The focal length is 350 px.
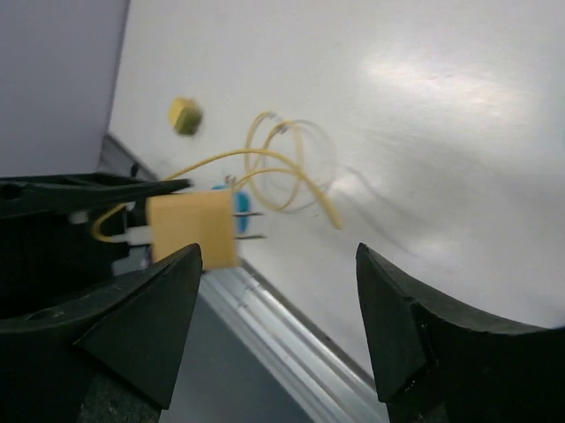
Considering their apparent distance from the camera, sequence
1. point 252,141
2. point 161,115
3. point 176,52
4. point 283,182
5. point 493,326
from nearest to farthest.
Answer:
1. point 493,326
2. point 283,182
3. point 252,141
4. point 176,52
5. point 161,115

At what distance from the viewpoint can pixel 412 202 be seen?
31.0 cm

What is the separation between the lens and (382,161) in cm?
32.7

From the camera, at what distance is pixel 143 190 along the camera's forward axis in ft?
0.591

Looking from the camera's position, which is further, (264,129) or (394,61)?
(264,129)

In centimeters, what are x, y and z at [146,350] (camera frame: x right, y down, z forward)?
(-3.9, 3.8, 9.4)

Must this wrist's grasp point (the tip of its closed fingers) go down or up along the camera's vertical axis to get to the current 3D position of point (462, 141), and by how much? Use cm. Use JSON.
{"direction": "up", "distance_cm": 7.4}

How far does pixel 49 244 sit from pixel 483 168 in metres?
0.304

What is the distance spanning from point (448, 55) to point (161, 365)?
303mm

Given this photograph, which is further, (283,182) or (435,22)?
(283,182)

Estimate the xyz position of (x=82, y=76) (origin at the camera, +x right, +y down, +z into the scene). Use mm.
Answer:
(-393, -254, 651)

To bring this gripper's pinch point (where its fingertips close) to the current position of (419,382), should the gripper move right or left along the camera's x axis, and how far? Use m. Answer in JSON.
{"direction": "right", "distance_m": 0.034}

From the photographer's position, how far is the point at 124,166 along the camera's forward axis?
0.675 meters

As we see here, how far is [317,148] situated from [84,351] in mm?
330

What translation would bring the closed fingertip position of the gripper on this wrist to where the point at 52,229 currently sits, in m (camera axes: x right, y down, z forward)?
(-0.131, -0.007, 0.049)

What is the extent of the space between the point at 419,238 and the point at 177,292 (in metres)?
0.244

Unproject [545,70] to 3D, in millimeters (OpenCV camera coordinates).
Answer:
(181, -99, 243)

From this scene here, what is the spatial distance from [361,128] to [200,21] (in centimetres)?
32.0

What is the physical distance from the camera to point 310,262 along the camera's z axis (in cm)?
39.0

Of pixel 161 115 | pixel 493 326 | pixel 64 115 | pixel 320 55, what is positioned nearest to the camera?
pixel 493 326

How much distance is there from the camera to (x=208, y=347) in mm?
523

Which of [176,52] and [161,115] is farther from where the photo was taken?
[161,115]

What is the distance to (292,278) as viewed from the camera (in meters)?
0.408

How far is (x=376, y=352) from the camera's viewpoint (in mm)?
113

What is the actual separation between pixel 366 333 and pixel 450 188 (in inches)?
8.00

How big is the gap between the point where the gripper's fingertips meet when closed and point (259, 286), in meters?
0.308

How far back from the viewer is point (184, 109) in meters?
0.494
